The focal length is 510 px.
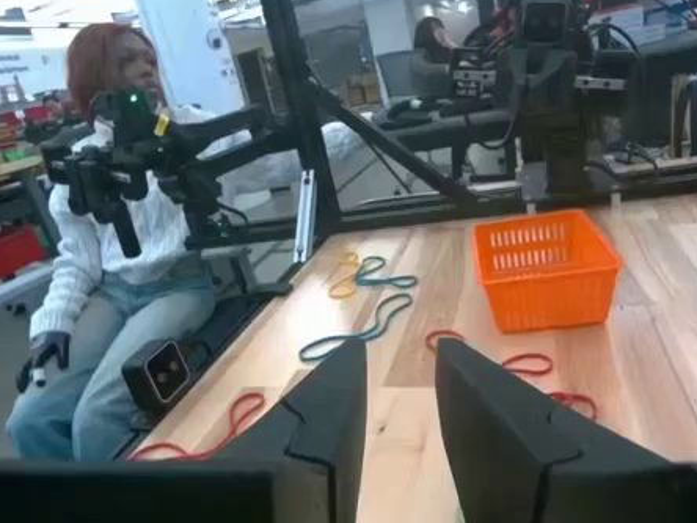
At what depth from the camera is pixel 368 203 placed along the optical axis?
2.874ft

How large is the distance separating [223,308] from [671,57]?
129.4cm

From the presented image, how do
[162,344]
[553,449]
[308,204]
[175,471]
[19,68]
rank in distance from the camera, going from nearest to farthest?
1. [175,471]
2. [553,449]
3. [162,344]
4. [308,204]
5. [19,68]

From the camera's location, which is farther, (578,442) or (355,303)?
(355,303)

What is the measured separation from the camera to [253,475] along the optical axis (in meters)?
0.04

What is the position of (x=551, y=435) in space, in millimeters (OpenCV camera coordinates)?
(26, 22, 64)

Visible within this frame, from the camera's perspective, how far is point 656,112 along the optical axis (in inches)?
58.85

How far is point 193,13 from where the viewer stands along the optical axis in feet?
10.09

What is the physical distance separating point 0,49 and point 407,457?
4216mm

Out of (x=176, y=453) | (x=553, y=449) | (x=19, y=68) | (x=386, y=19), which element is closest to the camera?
(x=553, y=449)

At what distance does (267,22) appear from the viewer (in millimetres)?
715

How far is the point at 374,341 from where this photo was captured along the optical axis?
481 millimetres

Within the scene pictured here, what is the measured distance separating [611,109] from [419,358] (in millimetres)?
341

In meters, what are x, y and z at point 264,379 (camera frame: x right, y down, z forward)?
(-0.076, 0.107, 0.462)

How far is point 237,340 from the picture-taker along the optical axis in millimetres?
545

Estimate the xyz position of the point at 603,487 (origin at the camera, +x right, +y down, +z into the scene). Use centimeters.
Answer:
(2.4, 2.2, 4.7)

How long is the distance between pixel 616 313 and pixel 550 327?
0.195 ft

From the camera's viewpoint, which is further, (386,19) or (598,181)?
(386,19)

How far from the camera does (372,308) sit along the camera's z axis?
1.789ft

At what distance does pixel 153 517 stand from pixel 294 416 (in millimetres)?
34

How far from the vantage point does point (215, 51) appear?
316.1 cm

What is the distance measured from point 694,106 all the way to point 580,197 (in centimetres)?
108.9

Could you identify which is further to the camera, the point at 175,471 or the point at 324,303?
the point at 324,303
